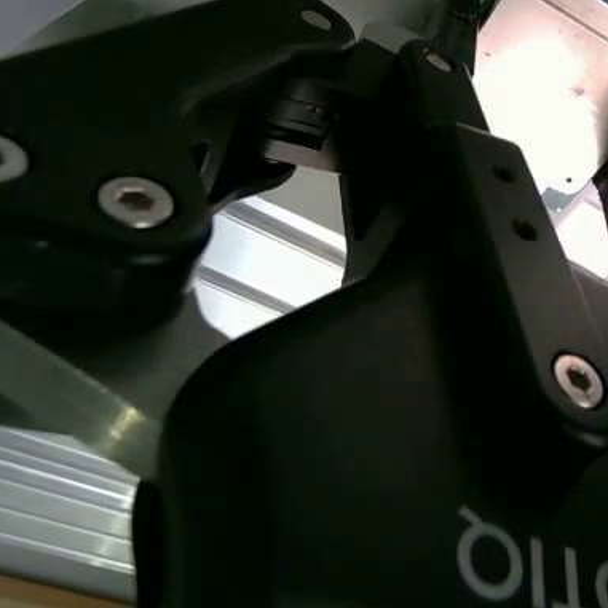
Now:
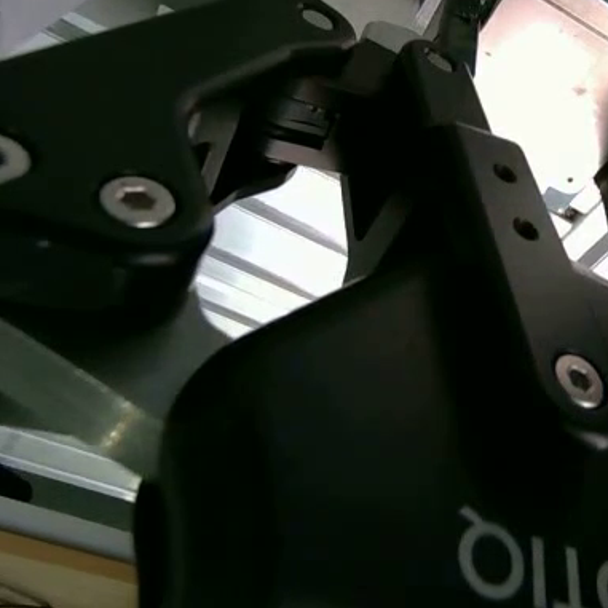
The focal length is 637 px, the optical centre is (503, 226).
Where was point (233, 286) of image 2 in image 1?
hidden
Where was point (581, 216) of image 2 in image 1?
hidden
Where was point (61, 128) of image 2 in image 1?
on the gripper
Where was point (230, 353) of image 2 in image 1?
on the gripper
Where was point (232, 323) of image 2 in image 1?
hidden
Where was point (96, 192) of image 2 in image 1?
on the gripper
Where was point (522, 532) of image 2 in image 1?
on the gripper
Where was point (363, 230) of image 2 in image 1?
on the gripper
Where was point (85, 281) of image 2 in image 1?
on the gripper
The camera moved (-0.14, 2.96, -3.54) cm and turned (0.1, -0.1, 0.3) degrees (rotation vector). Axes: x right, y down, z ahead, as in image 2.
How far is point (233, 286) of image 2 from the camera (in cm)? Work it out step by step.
In image 1: hidden, so can't triangulate
Depth by eye ≈ 32.3 cm
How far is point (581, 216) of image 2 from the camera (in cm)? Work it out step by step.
In image 1: hidden, so can't triangulate
Depth by eye ≈ 28.7 cm
